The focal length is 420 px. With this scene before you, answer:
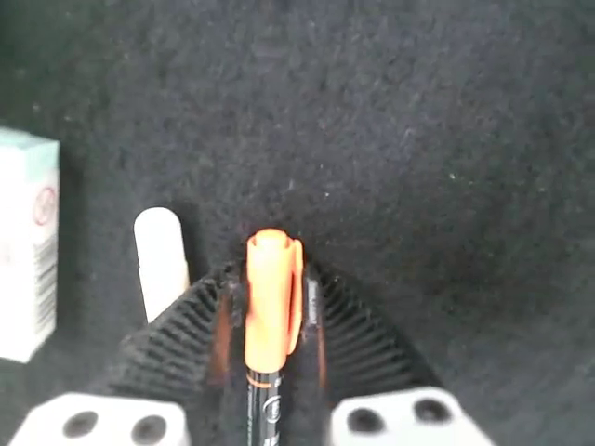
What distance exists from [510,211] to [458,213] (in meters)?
0.014

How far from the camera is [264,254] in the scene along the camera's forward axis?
118 millimetres

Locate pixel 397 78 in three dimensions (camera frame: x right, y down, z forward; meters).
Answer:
(0.025, -0.034, 0.102)

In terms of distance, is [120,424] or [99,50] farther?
[99,50]

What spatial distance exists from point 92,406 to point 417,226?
3.48 inches

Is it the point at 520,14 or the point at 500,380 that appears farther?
the point at 500,380

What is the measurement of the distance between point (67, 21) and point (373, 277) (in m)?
0.104

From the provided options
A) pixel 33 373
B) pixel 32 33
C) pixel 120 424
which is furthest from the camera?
pixel 33 373

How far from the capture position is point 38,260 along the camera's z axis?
11.7cm

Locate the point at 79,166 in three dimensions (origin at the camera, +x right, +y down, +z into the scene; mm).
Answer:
(-59, -14, 118)

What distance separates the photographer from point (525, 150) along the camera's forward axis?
4.28 inches

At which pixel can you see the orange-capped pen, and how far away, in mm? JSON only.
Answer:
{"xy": [271, 260], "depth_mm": 118}

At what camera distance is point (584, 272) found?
12.1 centimetres

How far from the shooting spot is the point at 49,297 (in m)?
0.129

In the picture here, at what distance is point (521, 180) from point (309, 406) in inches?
3.86

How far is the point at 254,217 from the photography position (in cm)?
12.1

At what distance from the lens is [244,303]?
0.118 meters

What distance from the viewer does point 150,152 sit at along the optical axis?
115mm
